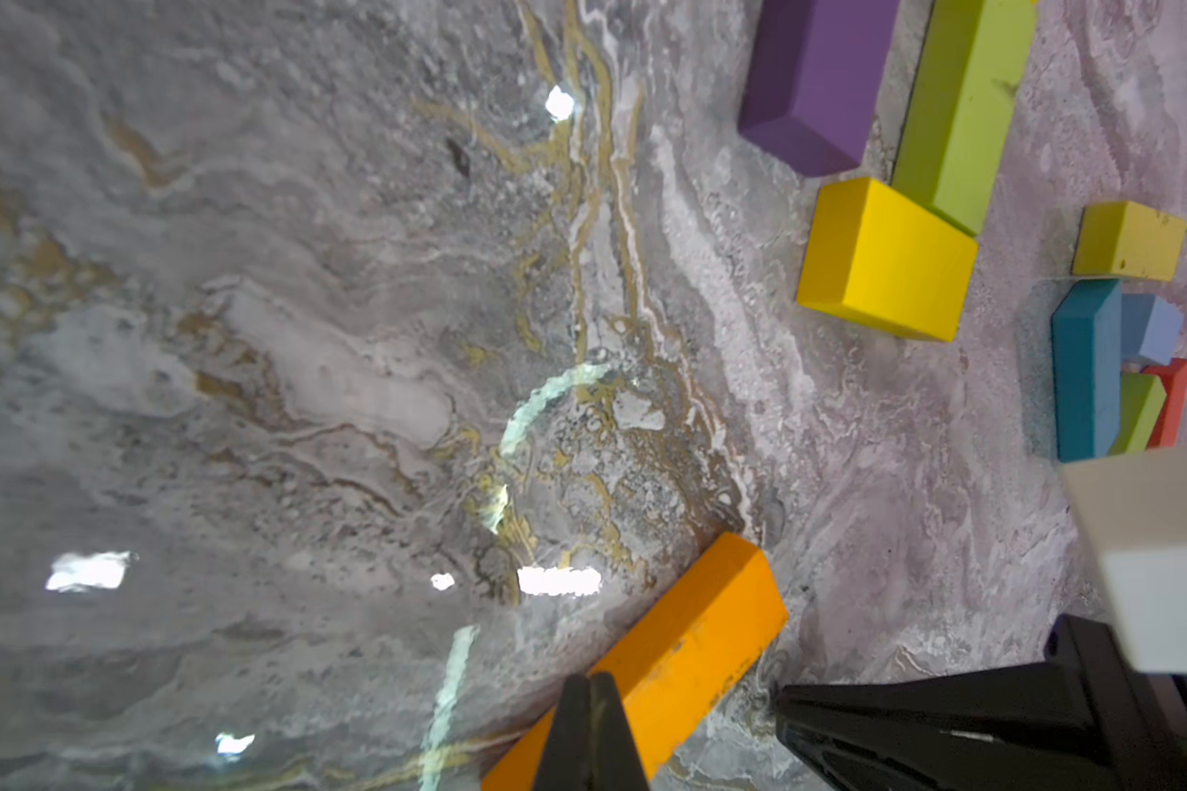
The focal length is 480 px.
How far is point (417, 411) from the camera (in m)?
0.09
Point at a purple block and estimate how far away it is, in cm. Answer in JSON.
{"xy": [821, 46], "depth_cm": 10.2}
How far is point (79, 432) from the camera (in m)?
0.07
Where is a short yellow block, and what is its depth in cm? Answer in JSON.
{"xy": [1132, 240], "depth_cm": 21.3}
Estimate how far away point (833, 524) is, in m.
0.17
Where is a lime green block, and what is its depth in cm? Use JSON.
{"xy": [979, 40], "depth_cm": 13.0}
